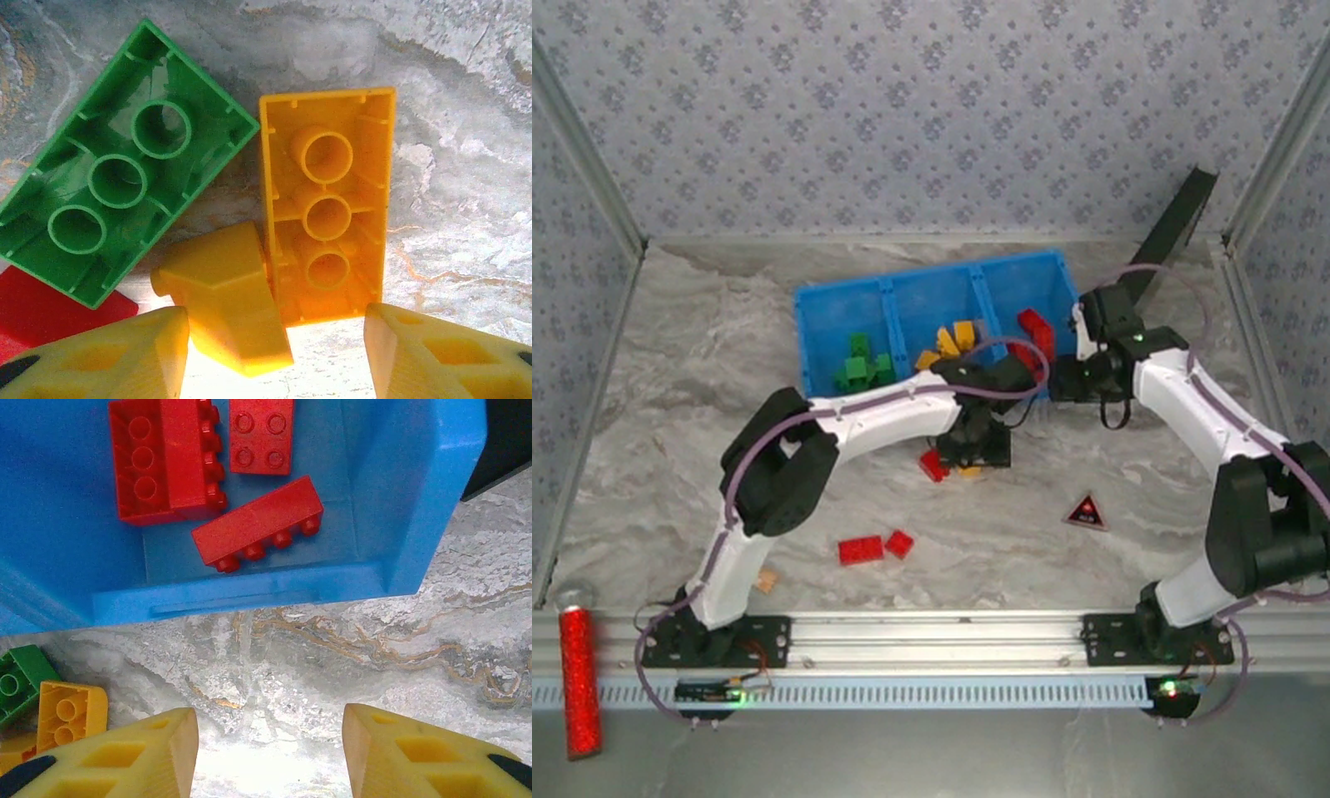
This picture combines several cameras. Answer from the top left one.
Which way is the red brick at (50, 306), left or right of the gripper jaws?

left

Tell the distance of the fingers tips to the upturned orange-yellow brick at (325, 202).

approximately 0.037 metres

